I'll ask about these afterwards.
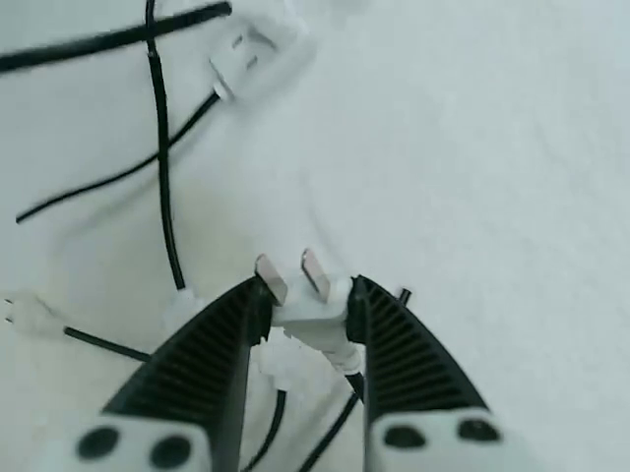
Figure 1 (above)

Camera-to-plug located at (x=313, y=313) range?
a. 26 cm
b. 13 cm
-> b.
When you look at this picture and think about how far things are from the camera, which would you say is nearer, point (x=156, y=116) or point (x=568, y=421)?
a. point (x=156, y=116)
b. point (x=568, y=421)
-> b.
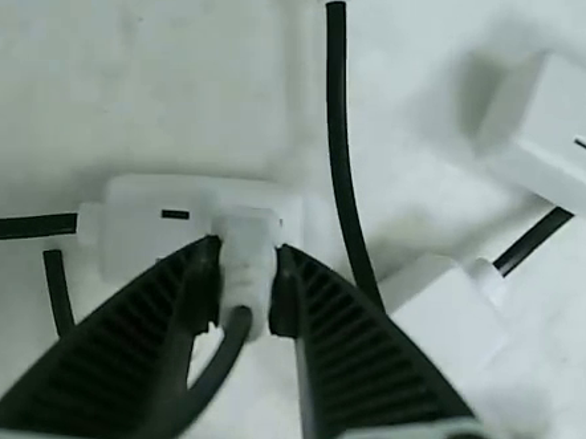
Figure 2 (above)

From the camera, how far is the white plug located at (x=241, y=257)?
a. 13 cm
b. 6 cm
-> a.
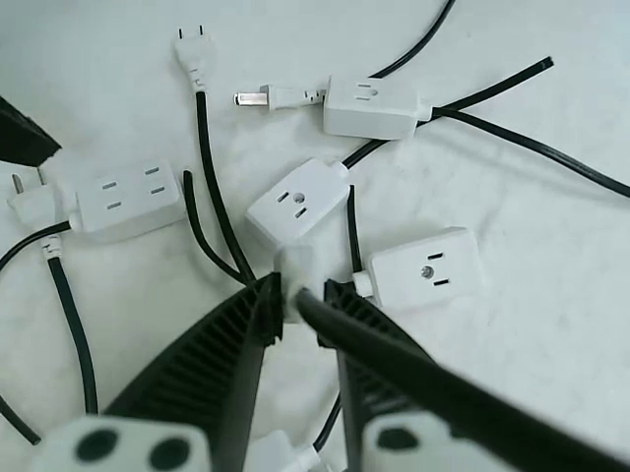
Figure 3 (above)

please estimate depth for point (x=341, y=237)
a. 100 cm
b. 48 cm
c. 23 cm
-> c.
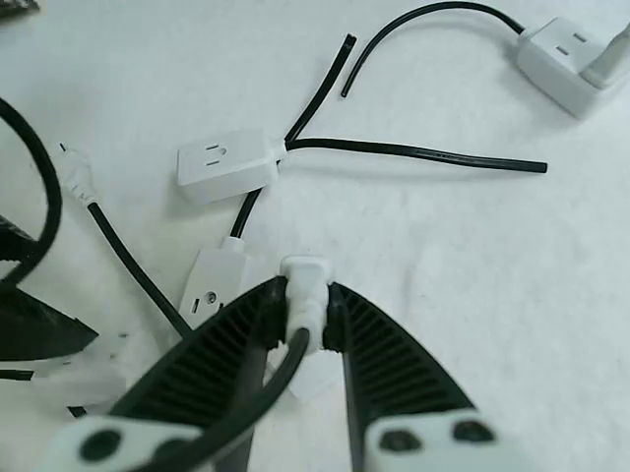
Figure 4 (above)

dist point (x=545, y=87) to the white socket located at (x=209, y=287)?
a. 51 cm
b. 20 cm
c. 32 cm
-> b.
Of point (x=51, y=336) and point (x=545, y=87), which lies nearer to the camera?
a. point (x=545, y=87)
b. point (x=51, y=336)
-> b.
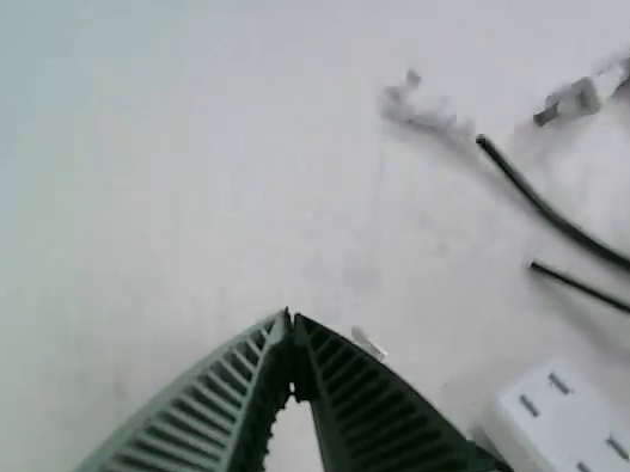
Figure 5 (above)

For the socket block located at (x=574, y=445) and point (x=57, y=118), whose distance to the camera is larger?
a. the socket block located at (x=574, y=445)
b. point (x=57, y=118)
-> b.
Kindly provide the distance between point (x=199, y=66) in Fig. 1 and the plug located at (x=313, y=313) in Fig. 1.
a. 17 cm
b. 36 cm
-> a.
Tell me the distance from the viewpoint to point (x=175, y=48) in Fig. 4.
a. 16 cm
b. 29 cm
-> b.
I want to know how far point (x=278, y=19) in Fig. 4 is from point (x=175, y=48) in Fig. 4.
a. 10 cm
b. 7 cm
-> b.
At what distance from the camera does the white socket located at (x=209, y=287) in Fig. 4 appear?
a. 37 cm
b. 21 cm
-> b.
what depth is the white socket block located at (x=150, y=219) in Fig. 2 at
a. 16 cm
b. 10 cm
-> a.
